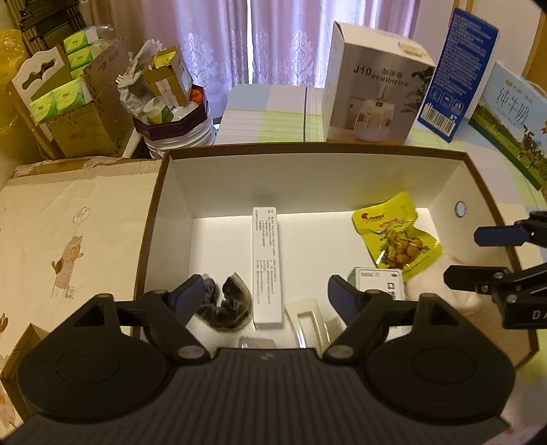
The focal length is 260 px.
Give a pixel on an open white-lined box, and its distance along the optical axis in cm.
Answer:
(178, 192), 23.2 cm

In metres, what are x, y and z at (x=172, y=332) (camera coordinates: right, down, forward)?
(-0.030, 0.035, 0.069)

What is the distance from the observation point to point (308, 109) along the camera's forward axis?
42.9cm

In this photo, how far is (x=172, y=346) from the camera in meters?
0.062

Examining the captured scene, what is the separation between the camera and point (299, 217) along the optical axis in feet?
0.983

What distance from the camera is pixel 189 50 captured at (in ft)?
3.275

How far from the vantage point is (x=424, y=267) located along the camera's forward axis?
240 mm

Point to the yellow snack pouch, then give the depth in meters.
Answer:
[397, 236], 0.257 meters

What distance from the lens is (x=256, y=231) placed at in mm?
249

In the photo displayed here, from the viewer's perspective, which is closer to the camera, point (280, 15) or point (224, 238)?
point (224, 238)

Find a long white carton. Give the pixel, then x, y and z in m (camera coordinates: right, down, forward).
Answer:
[267, 270], at (-0.001, 0.048, 0.229)

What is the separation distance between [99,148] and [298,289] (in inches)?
30.83

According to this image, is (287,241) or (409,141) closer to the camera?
(287,241)

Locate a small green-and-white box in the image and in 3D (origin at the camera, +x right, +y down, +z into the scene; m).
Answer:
(379, 281), at (0.110, 0.062, 0.232)

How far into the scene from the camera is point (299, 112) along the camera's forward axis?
422mm

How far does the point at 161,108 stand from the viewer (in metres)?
0.682

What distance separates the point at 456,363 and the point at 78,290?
70.5 cm

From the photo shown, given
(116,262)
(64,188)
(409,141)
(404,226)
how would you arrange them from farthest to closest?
(64,188) → (116,262) → (409,141) → (404,226)

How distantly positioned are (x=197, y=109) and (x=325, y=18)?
75.8cm

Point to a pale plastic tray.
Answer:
(306,317)

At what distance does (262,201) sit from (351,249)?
4.55 inches

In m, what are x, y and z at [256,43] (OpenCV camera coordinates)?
(-0.062, -0.833, 1.016)
